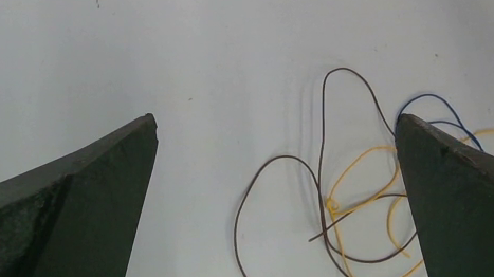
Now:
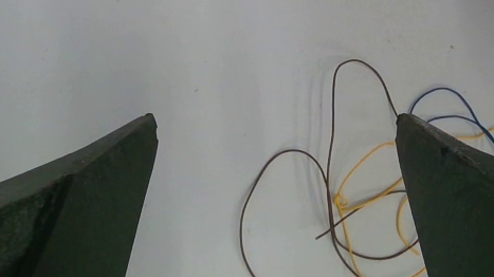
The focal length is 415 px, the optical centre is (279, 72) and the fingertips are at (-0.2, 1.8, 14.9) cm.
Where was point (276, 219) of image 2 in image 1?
[270, 224]
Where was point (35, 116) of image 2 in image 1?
[28, 126]
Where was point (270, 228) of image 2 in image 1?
[264, 233]
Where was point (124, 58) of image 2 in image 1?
[117, 68]
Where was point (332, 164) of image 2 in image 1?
[323, 169]
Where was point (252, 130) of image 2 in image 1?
[245, 137]
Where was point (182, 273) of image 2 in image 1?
out of view
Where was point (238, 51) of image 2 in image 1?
[229, 61]
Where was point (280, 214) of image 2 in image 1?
[274, 218]
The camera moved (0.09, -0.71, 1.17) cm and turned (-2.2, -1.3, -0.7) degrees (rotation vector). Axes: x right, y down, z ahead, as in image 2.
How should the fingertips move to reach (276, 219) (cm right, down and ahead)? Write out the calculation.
Same point in image 1: (270, 224)
Lens distortion: small
Without the rotation = (270, 224) rotated by (2.2, 1.3, 0.7) degrees = (278, 206)
Disparity in y = 206 − 219 = -13 px
Pixels from centre = 206 − 72 = 134 px
Depth = (focal length × move down − pixels from centre × move ahead) ÷ disparity = (415 × (-0.71) − 134 × 1.17) ÷ (-13) = (-294.65 − 156.78) ÷ (-13) = -451.43 ÷ (-13) = 34.7 cm
Right of the camera = (x − centre x) × depth ÷ focal length = (276 − 279) × 34.7 ÷ 415 = -0.3 cm
Down from the camera = (y − centre y) × depth ÷ focal length = (219 − 72) × 34.7 ÷ 415 = 12.3 cm
Offset = (right, down, depth) − fingertips = (-0.3, 12.3, 34.7) − (-0.2, 1.8, 14.9) = (-0.1, 10.5, 19.8) cm
Between the fingers? no
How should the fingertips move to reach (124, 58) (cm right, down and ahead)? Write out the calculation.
Same point in image 1: (117, 68)
Lens distortion: small
Without the rotation = (117, 68) rotated by (2.2, 1.3, 0.7) degrees = (128, 50)
Disparity in y = 50 − 58 = -8 px, too small to triangulate
Estimated depth ≈ 33.9 cm
Right of the camera = (x − centre x) × depth ÷ focal length = (124 − 279) × 33.9 ÷ 415 = -12.7 cm
Down from the camera = (y − centre y) × depth ÷ focal length = (58 − 72) × 33.9 ÷ 415 = -1.1 cm
Offset = (right, down, depth) − fingertips = (-12.7, -1.1, 33.9) − (-0.2, 1.8, 14.9) = (-12.5, -2.9, 19.0) cm
Between the fingers? no
